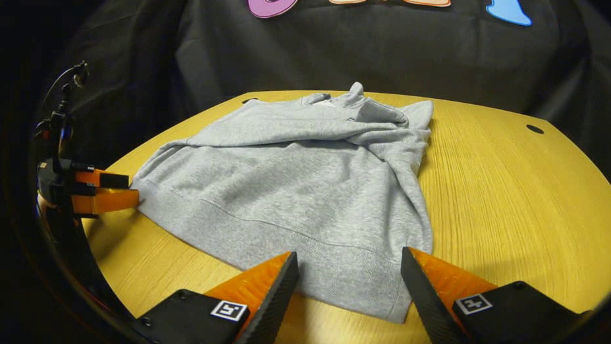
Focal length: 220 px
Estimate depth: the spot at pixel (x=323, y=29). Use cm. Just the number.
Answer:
52.5
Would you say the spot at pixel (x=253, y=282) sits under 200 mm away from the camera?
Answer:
Yes
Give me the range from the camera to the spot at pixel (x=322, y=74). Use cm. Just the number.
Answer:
63.7
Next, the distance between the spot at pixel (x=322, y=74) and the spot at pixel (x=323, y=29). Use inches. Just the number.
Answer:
7.0
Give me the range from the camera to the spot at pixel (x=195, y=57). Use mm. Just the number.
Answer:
792
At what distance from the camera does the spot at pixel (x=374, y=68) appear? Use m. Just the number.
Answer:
0.545
